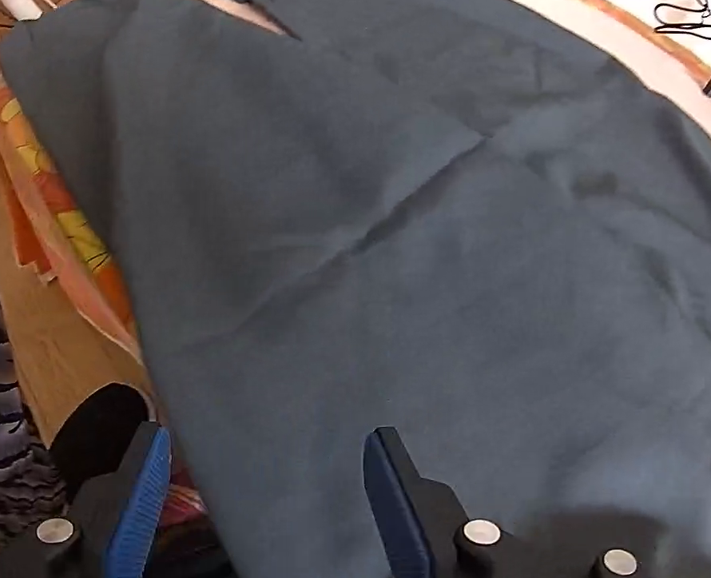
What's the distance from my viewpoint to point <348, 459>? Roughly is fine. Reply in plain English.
Judging by eye, point <348, 459> is 16 centimeters from the camera.
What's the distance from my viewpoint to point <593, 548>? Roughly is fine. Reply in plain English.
Judging by eye, point <593, 548> is 14 centimeters from the camera.
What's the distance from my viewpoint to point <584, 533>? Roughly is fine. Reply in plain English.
Judging by eye, point <584, 533> is 14 centimeters from the camera.
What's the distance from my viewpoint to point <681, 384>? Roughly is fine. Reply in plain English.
Judging by eye, point <681, 384> is 16 centimeters from the camera.
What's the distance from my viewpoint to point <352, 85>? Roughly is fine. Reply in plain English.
Judging by eye, point <352, 85> is 25 centimeters from the camera.
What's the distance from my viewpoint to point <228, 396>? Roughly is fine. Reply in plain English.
Judging by eye, point <228, 396> is 16 centimeters from the camera.
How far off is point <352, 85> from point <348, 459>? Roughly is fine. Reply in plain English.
Measured in 3D, the distance from point <348, 459> to point <352, 85> is 19 centimeters.
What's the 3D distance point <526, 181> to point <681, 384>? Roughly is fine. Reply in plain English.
The straight-line distance between point <526, 181> and point <681, 384> is 11 centimeters.
